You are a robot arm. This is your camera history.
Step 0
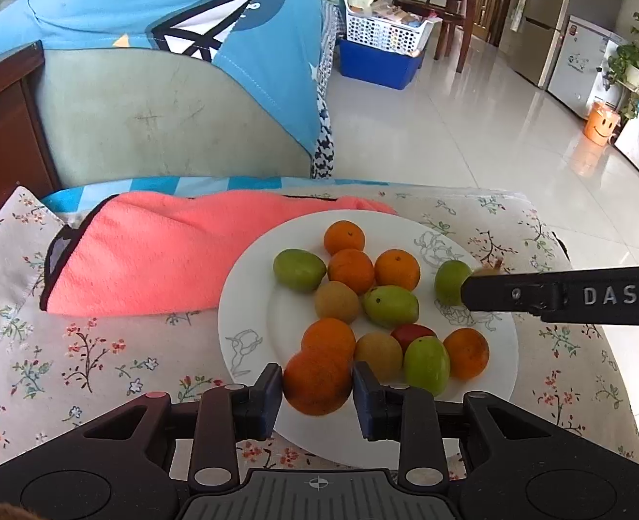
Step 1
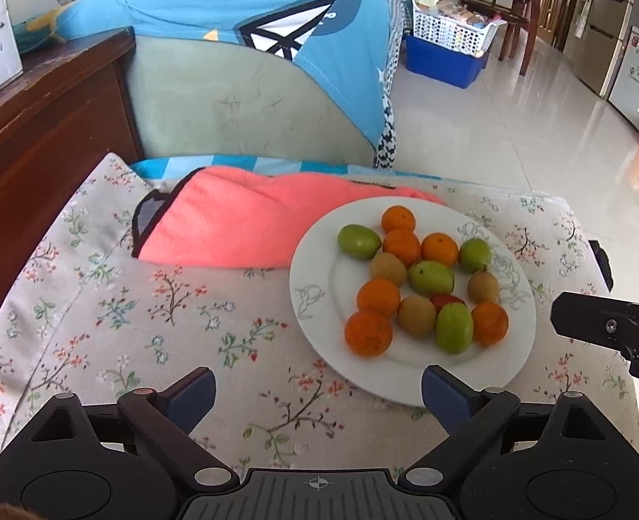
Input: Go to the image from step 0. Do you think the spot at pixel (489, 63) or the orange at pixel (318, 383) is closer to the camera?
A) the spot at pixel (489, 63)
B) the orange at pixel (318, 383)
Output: B)
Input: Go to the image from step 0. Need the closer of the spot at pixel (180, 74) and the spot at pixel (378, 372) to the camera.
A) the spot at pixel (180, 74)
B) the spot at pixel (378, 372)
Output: B)
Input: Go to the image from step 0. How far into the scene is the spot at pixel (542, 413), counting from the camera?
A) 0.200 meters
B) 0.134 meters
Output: A)
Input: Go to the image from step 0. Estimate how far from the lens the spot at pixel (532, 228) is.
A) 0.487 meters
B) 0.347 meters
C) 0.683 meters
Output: B)
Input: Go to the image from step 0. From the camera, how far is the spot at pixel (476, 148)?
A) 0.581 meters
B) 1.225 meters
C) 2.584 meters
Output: B)
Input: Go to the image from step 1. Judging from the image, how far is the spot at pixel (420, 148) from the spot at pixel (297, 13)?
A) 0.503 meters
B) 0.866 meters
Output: B)
